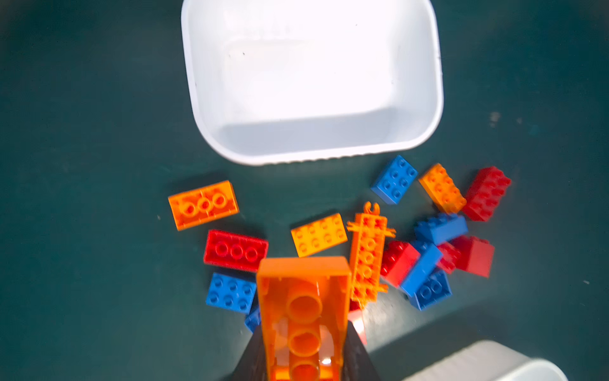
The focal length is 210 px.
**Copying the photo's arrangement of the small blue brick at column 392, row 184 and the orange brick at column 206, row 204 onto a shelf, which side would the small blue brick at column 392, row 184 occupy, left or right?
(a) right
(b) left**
a

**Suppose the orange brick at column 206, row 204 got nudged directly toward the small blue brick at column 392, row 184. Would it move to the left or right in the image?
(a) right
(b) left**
a

